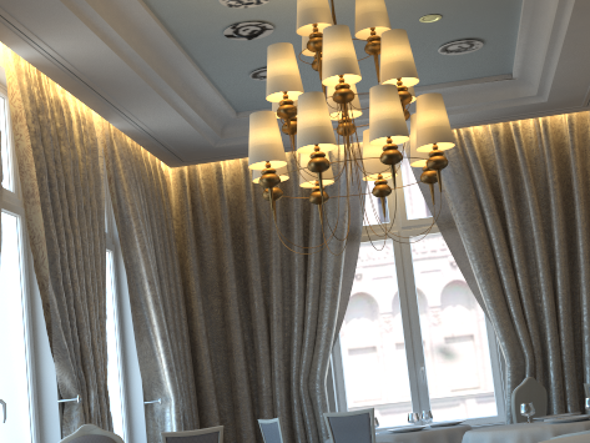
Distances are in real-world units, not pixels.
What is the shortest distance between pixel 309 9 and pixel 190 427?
18.4 ft

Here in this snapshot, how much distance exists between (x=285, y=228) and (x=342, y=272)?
893 millimetres

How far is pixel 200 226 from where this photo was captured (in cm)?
1285

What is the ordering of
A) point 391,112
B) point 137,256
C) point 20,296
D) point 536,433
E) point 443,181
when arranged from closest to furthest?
1. point 391,112
2. point 536,433
3. point 20,296
4. point 137,256
5. point 443,181

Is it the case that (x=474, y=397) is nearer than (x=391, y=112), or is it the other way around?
(x=391, y=112)

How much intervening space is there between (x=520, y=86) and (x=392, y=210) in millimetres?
2196

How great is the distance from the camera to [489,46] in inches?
409

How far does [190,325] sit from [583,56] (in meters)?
5.23

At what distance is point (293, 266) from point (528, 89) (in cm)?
322

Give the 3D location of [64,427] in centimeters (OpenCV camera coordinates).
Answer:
(-186, 166, 893)

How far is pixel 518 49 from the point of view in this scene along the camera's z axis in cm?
1039

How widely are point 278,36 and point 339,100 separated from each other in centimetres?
255

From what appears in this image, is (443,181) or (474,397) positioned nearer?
(443,181)

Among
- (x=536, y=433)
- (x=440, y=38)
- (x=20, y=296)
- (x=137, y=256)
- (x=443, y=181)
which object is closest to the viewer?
(x=536, y=433)

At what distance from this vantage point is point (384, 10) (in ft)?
25.0

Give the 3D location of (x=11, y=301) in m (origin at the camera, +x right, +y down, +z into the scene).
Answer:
(-2.34, 0.66, 9.17)

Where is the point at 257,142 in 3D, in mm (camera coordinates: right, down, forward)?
(-244, -513, 7236)

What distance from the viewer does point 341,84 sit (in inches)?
281

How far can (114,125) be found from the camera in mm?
10772

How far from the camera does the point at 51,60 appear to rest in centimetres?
872

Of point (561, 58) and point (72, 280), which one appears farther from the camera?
point (561, 58)

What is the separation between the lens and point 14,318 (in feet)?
30.0

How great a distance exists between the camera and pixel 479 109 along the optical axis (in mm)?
11700
